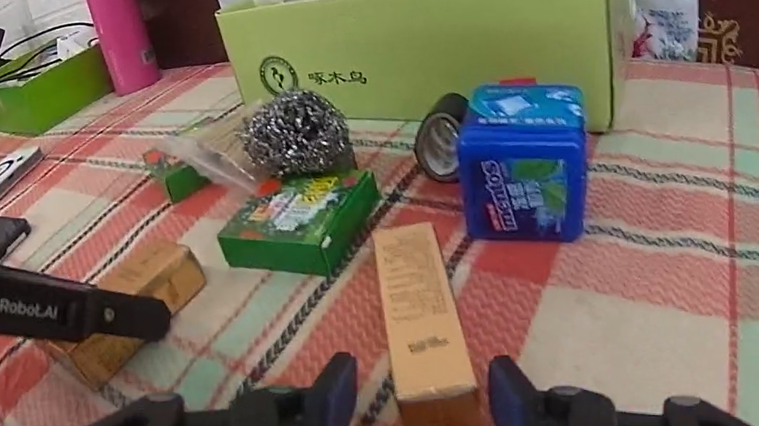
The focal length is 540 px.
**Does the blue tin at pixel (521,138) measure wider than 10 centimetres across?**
No.

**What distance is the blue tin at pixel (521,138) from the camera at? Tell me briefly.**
Looks like 21.3 centimetres.

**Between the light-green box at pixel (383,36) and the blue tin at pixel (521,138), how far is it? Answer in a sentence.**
It's about 14.7 centimetres.

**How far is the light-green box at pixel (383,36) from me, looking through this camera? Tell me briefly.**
31.6 centimetres, roughly.

